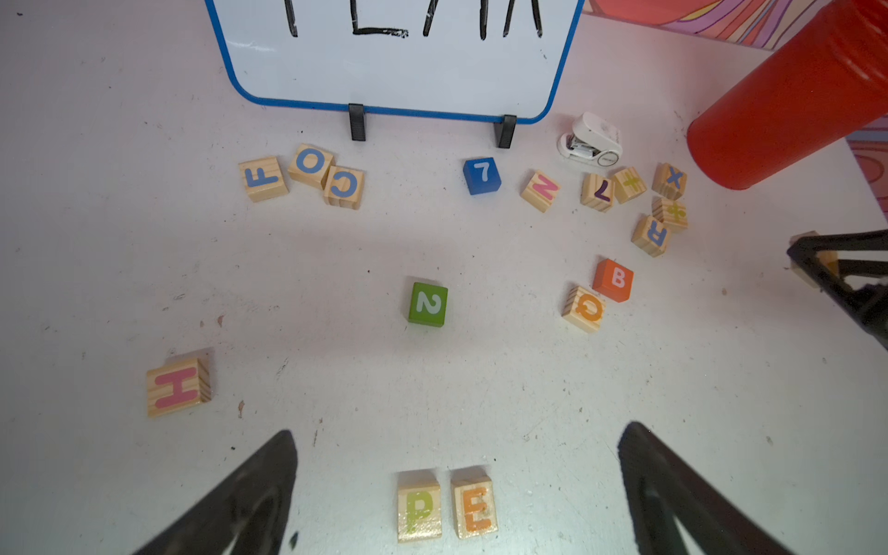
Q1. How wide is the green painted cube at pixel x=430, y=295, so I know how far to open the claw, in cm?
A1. 2.9 cm.

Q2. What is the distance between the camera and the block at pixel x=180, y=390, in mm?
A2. 207 mm.

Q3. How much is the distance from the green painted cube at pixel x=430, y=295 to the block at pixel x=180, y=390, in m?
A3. 0.181 m.

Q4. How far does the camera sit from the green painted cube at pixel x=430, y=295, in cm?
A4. 25.8 cm.

